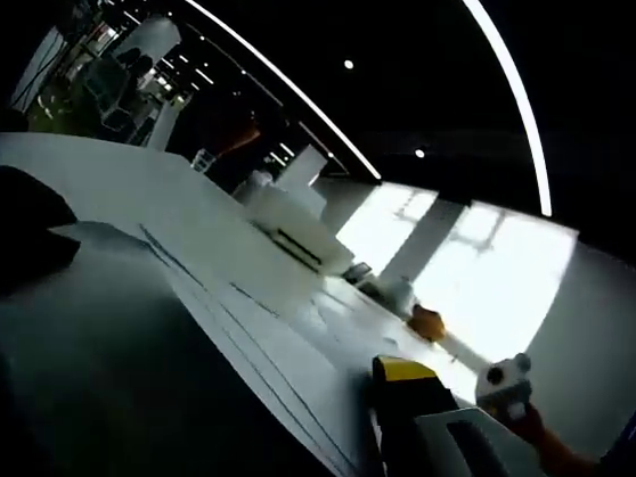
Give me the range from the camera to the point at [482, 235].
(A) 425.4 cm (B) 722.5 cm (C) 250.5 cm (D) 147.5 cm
C
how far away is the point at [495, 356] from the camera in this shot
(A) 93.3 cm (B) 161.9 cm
B
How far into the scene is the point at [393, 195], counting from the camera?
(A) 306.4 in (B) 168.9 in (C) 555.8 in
B
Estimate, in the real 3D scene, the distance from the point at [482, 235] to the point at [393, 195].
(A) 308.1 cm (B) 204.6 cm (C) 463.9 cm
B
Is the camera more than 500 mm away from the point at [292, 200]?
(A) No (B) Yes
B
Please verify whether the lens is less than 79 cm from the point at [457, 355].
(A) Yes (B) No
B
